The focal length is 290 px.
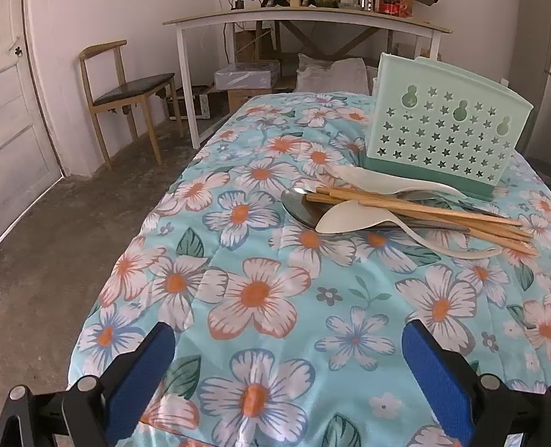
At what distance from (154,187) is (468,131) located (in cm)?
122.2

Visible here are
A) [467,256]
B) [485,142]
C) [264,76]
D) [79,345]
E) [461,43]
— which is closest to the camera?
[79,345]

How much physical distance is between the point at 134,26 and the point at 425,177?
1.923 m

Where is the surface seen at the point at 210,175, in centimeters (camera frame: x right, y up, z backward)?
(-6.6, 5.0, -28.5)

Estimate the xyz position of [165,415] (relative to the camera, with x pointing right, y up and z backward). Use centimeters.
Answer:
(-6.6, -11.0, -12.9)

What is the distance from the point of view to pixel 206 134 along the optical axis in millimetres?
1580

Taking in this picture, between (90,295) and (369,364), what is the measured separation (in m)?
0.921

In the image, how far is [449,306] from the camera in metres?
0.173

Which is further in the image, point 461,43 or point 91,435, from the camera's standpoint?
point 461,43

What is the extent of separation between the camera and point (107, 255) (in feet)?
2.954

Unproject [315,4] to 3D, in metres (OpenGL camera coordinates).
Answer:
(0.177, 1.102, -1.099)

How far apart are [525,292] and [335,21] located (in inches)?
42.88

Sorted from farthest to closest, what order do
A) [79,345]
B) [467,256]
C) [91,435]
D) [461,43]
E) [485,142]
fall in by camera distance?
[461,43] > [485,142] > [467,256] > [79,345] > [91,435]

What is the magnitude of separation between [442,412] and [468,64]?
247.2 centimetres

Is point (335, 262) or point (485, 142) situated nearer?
point (335, 262)

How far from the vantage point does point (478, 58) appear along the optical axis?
4.973ft

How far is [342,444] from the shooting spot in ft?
0.373

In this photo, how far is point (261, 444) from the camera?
0.394ft

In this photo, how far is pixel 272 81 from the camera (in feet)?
4.269

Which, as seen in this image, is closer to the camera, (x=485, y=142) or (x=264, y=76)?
(x=485, y=142)

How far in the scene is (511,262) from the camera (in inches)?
7.99

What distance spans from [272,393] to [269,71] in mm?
1391

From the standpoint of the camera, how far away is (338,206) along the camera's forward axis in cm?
22.5
